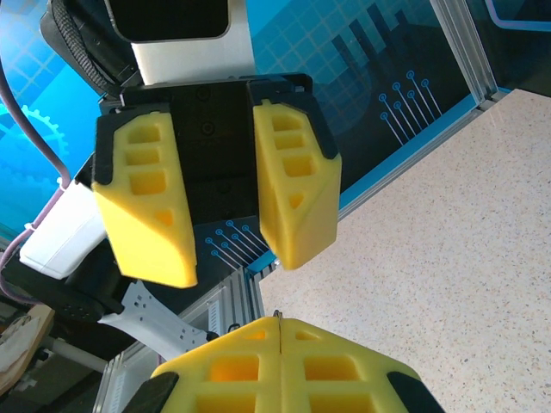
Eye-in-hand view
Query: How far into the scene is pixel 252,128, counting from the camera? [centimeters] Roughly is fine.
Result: about 15 centimeters
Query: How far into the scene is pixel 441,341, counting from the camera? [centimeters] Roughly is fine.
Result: about 48 centimeters
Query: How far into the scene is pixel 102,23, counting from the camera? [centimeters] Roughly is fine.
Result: about 19 centimeters
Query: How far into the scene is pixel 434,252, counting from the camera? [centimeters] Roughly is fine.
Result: about 57 centimeters
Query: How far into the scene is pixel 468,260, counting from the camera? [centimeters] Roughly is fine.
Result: about 53 centimeters
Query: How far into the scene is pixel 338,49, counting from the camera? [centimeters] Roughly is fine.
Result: about 68 centimeters
